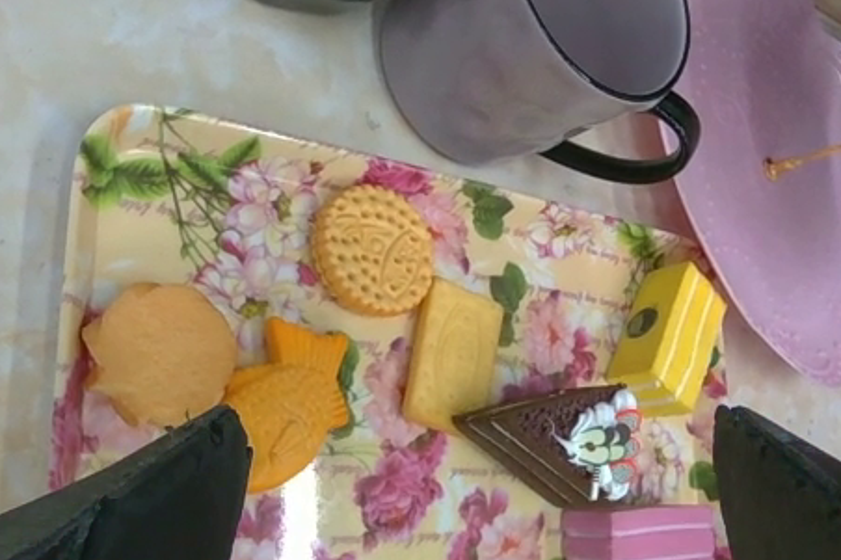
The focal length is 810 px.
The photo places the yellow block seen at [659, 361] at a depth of 34.4 centimetres.
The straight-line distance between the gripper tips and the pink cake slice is 19.1 centimetres.
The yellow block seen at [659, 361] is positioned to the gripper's right.
